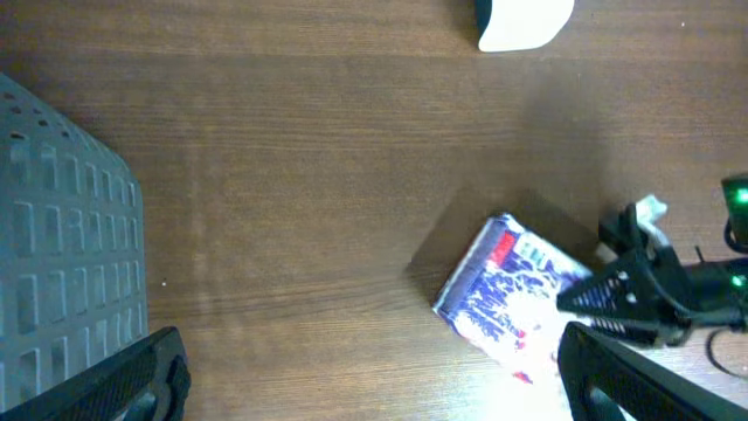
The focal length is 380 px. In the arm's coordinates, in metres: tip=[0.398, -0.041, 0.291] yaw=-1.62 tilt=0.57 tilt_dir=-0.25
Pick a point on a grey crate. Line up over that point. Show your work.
Grey crate: pixel (74, 310)
Where the gripper would land: (337, 274)
Gap right in the picture ~ -0.165 m
Gap up in the picture ~ -0.014 m
Picture right, in the arm's axes = (cos(yaw), sin(yaw)) = (cos(-1.62), sin(-1.62)) = (-0.049, -0.999)
Picture up, in the arm's axes = (-sin(yaw), cos(yaw)) = (0.999, -0.049)
Move = gap right * picture right + gap up * picture up = -0.165 * (-0.049, -0.999) + (-0.014) * (0.999, -0.049) = (-0.006, 0.166) m
New position = tip + move = (0.398, -0.041) + (-0.006, 0.166) = (0.392, 0.125) m
Length of the move = sqrt((-0.006)**2 + 0.166**2) = 0.166 m
Lined up already (within 0.02 m)? 0.166 >= 0.02, so no
